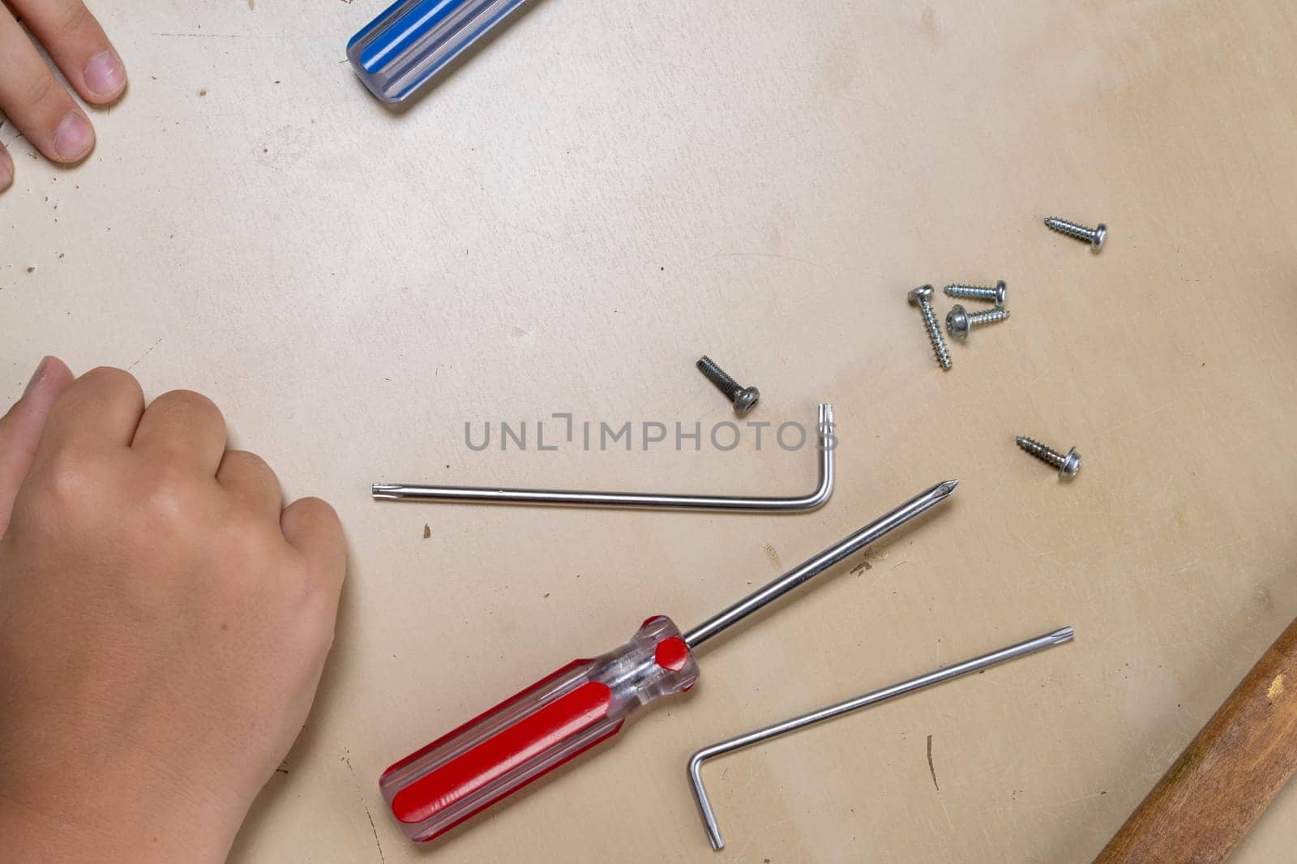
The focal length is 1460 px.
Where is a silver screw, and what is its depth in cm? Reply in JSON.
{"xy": [931, 323], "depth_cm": 36.4}
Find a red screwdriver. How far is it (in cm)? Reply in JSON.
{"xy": [581, 702], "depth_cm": 33.4}
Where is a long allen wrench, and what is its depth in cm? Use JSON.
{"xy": [637, 496], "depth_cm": 35.9}
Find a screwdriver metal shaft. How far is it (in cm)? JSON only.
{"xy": [819, 563], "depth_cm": 35.1}
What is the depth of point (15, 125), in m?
0.36
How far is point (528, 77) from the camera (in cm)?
37.0
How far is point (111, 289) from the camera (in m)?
0.36
